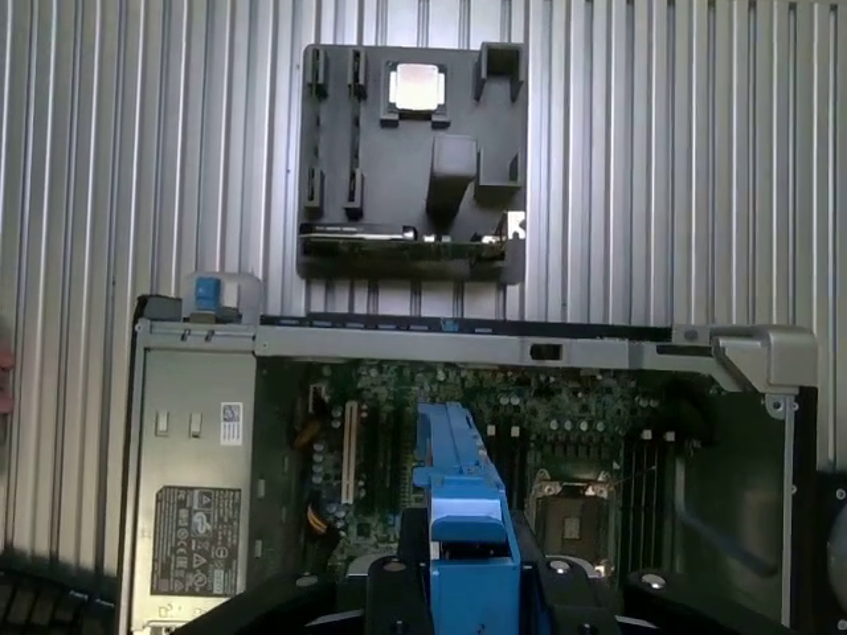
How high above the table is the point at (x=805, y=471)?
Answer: 16.7 cm
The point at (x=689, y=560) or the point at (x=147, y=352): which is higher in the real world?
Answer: the point at (x=147, y=352)
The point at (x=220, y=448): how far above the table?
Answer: 16.5 cm
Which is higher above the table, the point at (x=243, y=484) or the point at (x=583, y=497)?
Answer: the point at (x=243, y=484)
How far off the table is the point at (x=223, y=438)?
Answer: 16.5 cm
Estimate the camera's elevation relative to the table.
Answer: 47.8 cm
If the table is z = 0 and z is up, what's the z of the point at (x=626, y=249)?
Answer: 0.0 cm
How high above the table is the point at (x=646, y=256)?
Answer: 0.0 cm
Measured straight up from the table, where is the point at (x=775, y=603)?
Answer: 15.0 cm
